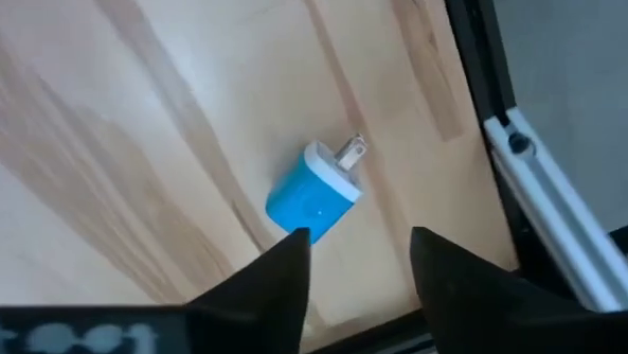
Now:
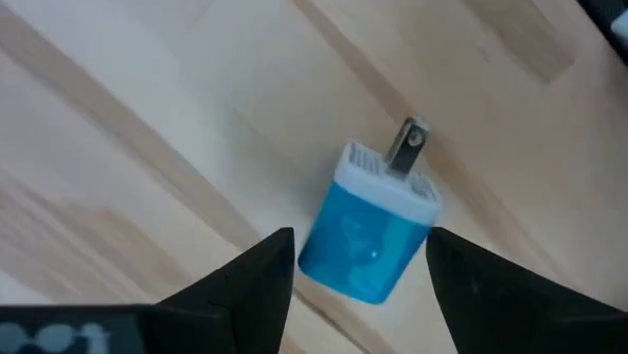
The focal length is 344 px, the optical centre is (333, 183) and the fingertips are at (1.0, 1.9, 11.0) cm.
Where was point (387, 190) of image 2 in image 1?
[335, 176]
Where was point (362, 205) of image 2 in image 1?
[318, 181]
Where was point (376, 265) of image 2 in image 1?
[318, 219]
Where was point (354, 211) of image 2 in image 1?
[312, 184]
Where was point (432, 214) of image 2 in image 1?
[358, 196]
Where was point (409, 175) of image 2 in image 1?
[349, 170]
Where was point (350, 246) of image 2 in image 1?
[303, 204]
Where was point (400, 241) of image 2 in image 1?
[336, 207]
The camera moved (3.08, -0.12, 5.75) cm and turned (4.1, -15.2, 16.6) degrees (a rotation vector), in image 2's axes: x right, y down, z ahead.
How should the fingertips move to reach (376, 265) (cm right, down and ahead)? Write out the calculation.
Match in image 1: (318, 219)
Lens distortion: small
Corrected for the turn = (318, 219) rotated by (-4.1, 15.2, -16.6) degrees = (425, 235)
Shift in x = 425 - 376 = 49 px
Pixels from centre = 425 - 333 = 92 px
Depth = (focal length * move right - pixels from centre * move ahead) / shift = (344 * 3.08 - 92 * 5.75) / 49 = (1059.52 - 529) / 49 = 530.52 / 49 = 10.8 cm
Right of the camera = (x - centre x) * depth / focal length = (376 - 333) * 10.8 / 344 = 1.4 cm
Down from the camera = (y - centre y) * depth / focal length = (265 - 183) * 10.8 / 344 = 2.6 cm
Offset = (right, down, depth) - fingertips = (1.4, 2.6, 10.8) - (1.0, 1.9, 11.0) = (0.4, 0.7, -0.2) cm
Between the fingers? yes
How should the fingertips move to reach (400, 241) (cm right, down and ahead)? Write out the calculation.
Match in image 1: (336, 207)
Lens distortion: small
Corrected for the turn = (336, 207) rotated by (-4.1, 15.2, -16.6) degrees = (440, 218)
Shift in x = 440 - 400 = 40 px
Pixels from centre = 440 - 333 = 107 px
Depth = (focal length * move right - pixels from centre * move ahead) / shift = (344 * 3.08 - 107 * 5.75) / 40 = (1059.52 - 615.25) / 40 = 444.27 / 40 = 11.1 cm
Right of the camera = (x - centre x) * depth / focal length = (400 - 333) * 11.1 / 344 = 2.2 cm
Down from the camera = (y - centre y) * depth / focal length = (241 - 183) * 11.1 / 344 = 1.9 cm
Offset = (right, down, depth) - fingertips = (2.2, 1.9, 11.1) - (1.0, 1.9, 11.0) = (1.2, 0.0, 0.1) cm
Between the fingers? yes
